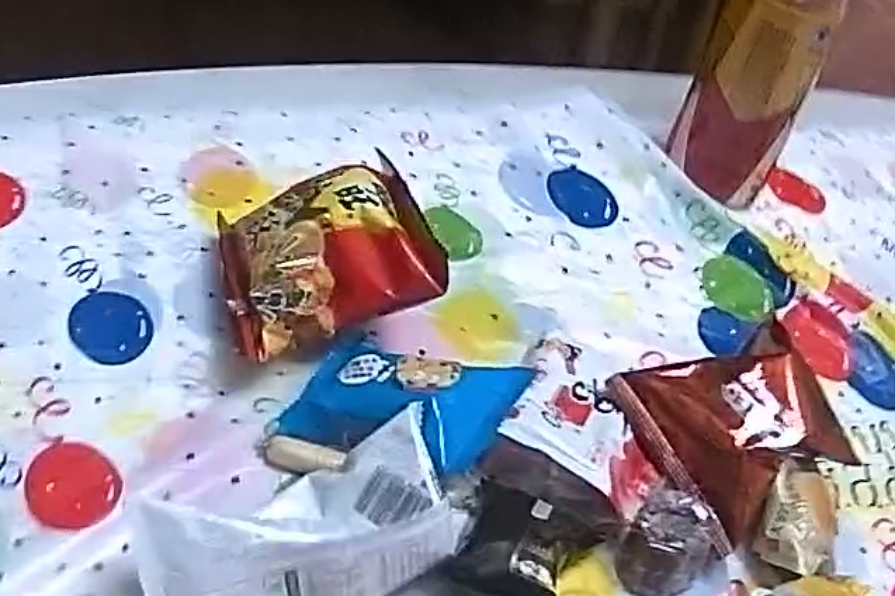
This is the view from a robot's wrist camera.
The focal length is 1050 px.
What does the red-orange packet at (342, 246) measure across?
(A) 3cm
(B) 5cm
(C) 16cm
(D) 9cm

D

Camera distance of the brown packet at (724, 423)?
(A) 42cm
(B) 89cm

A

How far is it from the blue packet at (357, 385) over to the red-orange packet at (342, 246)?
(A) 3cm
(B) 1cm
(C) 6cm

C

